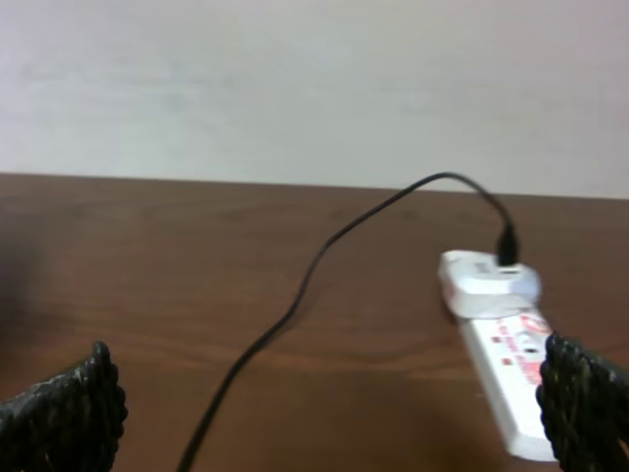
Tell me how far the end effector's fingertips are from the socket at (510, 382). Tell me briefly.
Looks like 23.8 centimetres.
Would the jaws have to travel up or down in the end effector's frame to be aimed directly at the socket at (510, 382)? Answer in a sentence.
It's down in the gripper's frame.
